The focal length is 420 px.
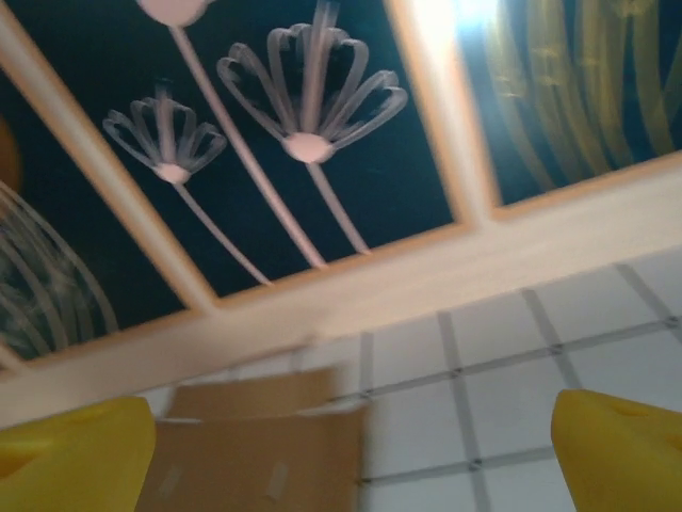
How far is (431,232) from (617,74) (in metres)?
0.214

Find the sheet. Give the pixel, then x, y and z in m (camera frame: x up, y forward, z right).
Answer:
(261, 453), at (-0.207, 0.449, -0.085)

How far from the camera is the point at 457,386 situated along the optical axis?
0.416 meters

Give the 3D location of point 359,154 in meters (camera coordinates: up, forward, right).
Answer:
(0.104, 0.414, 0.019)

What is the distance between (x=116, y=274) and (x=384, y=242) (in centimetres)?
33.4

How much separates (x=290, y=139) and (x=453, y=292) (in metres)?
0.256

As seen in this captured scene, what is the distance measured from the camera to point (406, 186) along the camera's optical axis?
1.407 feet

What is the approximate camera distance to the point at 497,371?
0.411 meters

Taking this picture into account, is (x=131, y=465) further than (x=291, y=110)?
No

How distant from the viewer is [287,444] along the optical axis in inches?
17.53

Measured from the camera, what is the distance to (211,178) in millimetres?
440

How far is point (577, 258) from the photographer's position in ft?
1.514

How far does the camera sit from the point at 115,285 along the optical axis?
1.743 ft

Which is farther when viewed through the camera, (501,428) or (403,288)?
(403,288)

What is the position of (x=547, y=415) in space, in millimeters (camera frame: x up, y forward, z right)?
(-132, 356, 176)

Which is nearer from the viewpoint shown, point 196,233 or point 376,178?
point 376,178

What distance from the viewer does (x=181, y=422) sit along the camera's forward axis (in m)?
0.542

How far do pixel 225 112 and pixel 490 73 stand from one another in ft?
0.802
